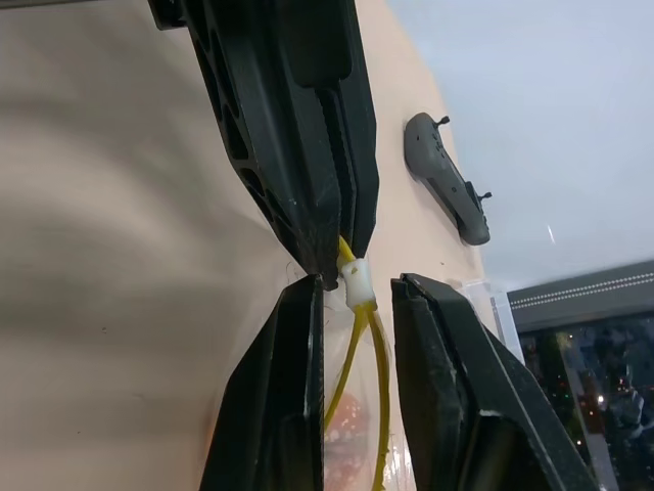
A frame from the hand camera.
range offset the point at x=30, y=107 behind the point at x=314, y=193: 4.3 cm
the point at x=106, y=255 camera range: 13.3 cm
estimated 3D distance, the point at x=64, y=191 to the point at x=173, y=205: 4.2 cm
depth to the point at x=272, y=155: 7.9 cm
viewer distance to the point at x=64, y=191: 12.8 cm
